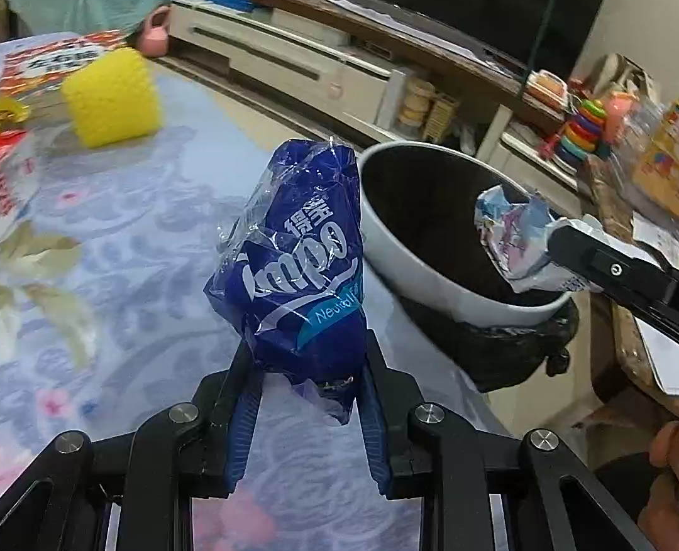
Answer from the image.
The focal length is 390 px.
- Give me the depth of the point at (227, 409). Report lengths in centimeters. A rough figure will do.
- 8 centimetres
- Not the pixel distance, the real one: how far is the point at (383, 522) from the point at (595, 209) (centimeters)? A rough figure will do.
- 66 centimetres
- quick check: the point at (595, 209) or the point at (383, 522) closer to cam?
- The point at (383, 522)
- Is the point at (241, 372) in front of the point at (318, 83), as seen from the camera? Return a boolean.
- True
